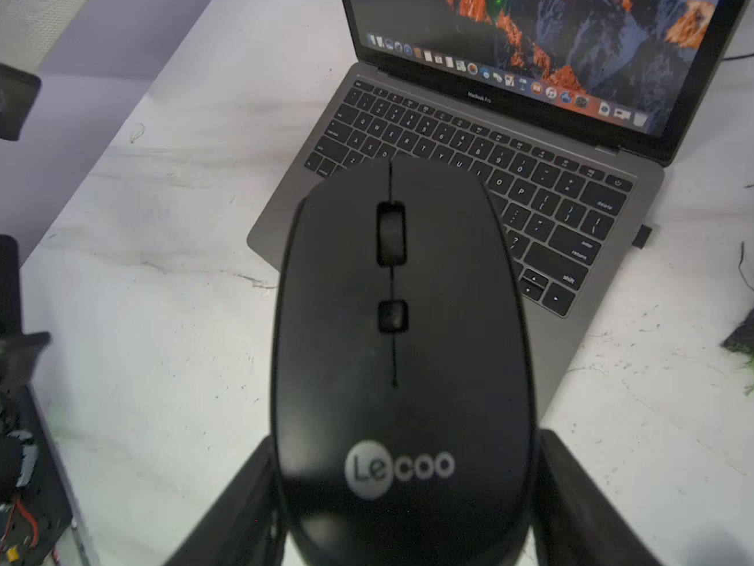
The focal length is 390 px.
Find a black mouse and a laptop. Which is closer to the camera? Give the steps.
Black mouse: pixel (405, 424), depth ≈ 7.4 cm
Laptop: pixel (543, 19), depth ≈ 25.6 cm
Depths: 7.4 < 25.6
Closer to the camera: black mouse
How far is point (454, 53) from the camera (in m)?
0.32
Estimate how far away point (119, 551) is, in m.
0.35
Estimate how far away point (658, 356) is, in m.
0.24
